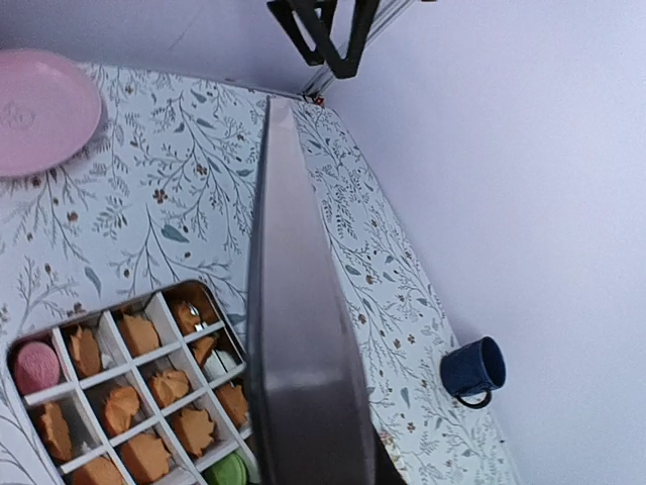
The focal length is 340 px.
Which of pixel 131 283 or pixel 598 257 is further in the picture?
pixel 598 257

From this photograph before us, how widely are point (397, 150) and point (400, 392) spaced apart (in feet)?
1.489

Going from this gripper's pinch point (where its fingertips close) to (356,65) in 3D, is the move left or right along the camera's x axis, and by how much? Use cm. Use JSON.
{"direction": "right", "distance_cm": 2.1}

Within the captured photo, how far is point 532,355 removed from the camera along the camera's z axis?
52.8 cm

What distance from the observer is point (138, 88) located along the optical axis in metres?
0.403

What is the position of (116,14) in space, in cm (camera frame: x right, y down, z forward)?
(-30.7, -33.3, 36.7)

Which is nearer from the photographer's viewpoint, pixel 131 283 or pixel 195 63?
pixel 131 283

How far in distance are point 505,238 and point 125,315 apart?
0.572 m

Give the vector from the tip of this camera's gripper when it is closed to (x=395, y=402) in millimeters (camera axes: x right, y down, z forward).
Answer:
(94, 167, 331)

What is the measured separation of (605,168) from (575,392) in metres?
0.398

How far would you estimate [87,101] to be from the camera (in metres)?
0.314

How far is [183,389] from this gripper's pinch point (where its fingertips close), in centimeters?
19.2

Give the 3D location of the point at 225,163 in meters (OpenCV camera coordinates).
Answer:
(-0.134, -0.105, 0.446)

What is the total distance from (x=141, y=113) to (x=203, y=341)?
0.310m

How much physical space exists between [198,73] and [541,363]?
831 mm

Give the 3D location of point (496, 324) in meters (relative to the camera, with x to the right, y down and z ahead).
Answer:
(0.319, 0.157, 0.573)

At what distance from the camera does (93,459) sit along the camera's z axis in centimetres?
16.0

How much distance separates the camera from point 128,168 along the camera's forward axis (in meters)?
0.341

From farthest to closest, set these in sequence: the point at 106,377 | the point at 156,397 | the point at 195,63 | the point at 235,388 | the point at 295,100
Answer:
the point at 295,100
the point at 195,63
the point at 235,388
the point at 156,397
the point at 106,377

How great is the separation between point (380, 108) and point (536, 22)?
14.30 inches

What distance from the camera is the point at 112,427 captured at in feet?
0.619

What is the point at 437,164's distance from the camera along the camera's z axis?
0.614m

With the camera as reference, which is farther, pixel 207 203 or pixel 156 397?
pixel 207 203

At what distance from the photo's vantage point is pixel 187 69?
0.540m

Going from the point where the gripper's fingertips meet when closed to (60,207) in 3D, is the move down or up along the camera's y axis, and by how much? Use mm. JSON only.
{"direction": "up", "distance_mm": 84}

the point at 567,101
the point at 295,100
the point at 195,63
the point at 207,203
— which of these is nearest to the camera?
the point at 207,203

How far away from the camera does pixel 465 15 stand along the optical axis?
0.518 m
